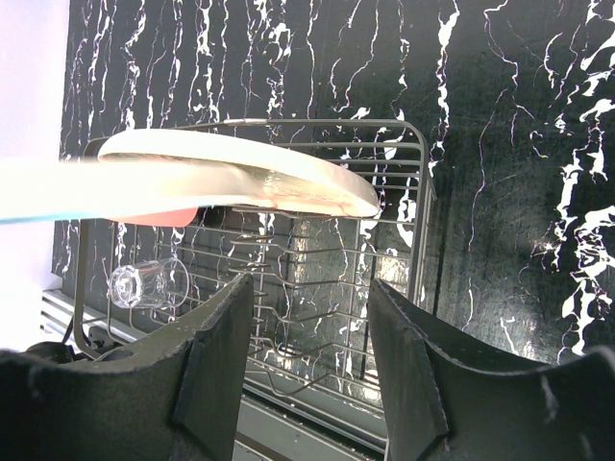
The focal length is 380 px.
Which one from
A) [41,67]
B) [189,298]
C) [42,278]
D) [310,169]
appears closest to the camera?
[310,169]

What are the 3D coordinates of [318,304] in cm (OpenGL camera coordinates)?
(0.7, -7.3, -39.4)

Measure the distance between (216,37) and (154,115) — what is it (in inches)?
6.02

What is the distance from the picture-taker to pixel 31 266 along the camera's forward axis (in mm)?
733

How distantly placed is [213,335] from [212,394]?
14 mm

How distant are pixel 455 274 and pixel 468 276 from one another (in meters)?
0.010

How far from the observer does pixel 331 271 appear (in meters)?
0.385

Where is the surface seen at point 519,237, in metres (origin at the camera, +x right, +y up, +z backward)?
(0.162, -0.002, -0.291)

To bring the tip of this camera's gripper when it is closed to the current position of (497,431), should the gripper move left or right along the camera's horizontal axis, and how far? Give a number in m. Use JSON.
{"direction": "right", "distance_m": 0.027}

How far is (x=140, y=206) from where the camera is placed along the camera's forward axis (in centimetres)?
17.9

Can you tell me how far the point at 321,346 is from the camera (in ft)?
1.284

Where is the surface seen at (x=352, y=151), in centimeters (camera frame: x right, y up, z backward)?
(4.0, 8.3, -37.2)

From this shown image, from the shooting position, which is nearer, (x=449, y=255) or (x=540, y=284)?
(x=540, y=284)

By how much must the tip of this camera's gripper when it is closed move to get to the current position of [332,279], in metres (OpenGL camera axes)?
(0.023, -0.027, -0.235)

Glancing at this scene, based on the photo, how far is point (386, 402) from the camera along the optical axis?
4.32 inches

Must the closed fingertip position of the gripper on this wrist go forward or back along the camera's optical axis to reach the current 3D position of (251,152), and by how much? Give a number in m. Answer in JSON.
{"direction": "forward", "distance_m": 0.055}

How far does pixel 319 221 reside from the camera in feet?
1.289

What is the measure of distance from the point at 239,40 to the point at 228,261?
0.272m

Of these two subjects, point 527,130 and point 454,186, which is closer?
point 527,130

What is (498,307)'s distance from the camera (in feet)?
0.983

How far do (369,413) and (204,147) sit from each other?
295 millimetres

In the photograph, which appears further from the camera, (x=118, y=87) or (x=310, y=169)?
(x=118, y=87)

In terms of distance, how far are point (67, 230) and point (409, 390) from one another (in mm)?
785

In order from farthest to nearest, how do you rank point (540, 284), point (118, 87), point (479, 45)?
point (118, 87)
point (479, 45)
point (540, 284)

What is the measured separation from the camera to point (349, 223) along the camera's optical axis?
0.374 m

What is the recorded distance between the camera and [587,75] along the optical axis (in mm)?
268

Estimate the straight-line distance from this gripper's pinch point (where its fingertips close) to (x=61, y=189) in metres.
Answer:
0.107
